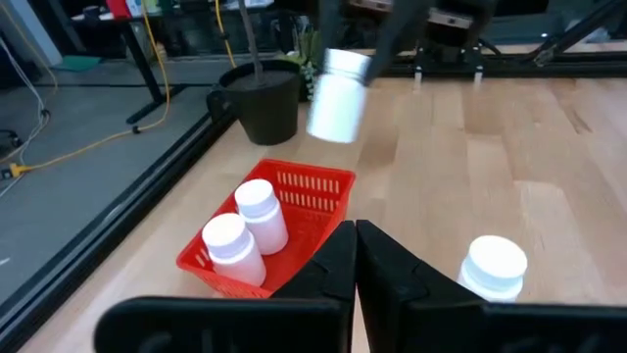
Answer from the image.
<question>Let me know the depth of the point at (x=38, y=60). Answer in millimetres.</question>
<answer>3572 millimetres</answer>
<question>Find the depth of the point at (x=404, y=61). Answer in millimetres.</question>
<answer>655 millimetres</answer>
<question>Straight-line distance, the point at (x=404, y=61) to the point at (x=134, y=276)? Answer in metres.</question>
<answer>0.604 metres</answer>
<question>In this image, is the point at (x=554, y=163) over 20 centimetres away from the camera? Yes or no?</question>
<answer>yes</answer>
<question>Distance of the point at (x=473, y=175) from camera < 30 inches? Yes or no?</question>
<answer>yes</answer>
